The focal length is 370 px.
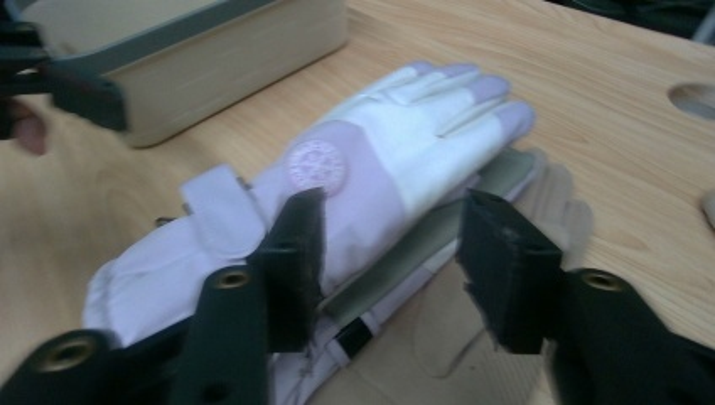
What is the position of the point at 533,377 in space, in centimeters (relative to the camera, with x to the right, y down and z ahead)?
(8.6, 8.5, 17.7)

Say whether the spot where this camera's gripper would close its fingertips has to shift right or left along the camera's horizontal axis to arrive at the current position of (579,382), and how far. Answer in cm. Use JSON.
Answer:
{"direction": "right", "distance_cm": 2.8}

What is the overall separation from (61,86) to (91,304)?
10.7cm

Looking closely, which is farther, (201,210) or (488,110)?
(488,110)

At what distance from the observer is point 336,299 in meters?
0.176

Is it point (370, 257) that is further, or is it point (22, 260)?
point (22, 260)

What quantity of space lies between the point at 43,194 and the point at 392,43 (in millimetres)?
342

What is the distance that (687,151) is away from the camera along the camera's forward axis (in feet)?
0.844

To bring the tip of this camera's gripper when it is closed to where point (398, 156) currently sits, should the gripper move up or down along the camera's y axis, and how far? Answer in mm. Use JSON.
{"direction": "up", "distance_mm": 28}

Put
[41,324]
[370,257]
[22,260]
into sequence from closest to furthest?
[370,257]
[41,324]
[22,260]

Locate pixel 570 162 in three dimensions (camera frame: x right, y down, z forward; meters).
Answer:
(0.152, -0.028, 0.260)

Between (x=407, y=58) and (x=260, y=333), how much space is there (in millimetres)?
354

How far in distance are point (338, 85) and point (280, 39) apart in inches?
2.53

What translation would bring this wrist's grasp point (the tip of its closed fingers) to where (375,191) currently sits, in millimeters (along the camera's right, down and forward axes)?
(-1, -11, 51)

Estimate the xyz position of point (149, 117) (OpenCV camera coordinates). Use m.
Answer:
(-0.166, -0.068, 0.291)

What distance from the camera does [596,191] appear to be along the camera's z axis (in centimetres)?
24.2

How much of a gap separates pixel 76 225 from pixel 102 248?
0.036 m

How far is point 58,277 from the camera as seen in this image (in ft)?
0.780

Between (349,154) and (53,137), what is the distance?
12.37 inches

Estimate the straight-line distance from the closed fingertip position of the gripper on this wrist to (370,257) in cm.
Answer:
4.7

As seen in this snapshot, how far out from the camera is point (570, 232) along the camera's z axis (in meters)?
0.224

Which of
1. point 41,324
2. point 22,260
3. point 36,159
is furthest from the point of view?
point 36,159

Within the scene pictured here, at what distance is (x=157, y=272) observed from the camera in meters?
0.153

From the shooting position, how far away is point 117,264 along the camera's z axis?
165 mm

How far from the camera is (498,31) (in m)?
0.380

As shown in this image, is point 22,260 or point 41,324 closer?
point 41,324

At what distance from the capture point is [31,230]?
10.42 inches
